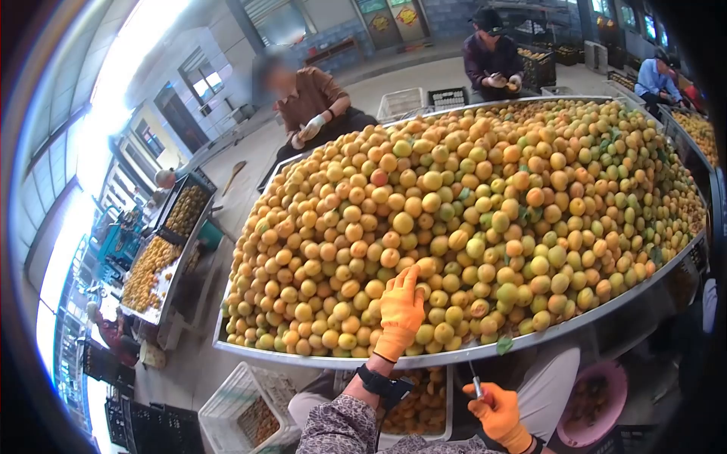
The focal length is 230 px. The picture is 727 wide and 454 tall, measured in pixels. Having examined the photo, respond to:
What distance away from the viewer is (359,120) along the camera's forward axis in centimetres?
120.9

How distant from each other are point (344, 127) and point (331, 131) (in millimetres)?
80

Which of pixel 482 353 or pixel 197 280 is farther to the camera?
pixel 197 280

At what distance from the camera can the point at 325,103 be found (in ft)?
3.883

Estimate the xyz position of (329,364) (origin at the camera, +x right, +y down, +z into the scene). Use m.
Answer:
(-0.104, 0.330, 0.480)

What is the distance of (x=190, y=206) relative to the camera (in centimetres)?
122.1

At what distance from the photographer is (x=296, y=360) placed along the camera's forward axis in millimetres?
505

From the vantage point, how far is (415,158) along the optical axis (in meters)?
0.599

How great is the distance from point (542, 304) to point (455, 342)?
205 mm

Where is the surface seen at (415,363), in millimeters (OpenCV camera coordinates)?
(90, 286, 420)

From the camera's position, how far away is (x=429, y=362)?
41.2 cm

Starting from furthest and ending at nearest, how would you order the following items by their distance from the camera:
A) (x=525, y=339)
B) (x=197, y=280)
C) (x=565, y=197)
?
(x=197, y=280), (x=565, y=197), (x=525, y=339)

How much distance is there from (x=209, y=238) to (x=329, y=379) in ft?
5.537

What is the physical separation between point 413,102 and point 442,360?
2001mm

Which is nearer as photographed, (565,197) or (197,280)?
(565,197)

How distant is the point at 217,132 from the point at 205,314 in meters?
3.958

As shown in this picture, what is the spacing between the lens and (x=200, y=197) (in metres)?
1.262

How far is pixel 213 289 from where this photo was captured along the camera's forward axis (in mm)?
1425

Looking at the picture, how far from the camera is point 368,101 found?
7.197 ft

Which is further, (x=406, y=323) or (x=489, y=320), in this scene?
(x=489, y=320)

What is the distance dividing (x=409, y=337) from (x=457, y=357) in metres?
0.136

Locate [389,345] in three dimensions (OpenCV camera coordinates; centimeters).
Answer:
(2.9, 20.3, 35.8)

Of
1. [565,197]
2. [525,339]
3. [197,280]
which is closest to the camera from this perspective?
[525,339]
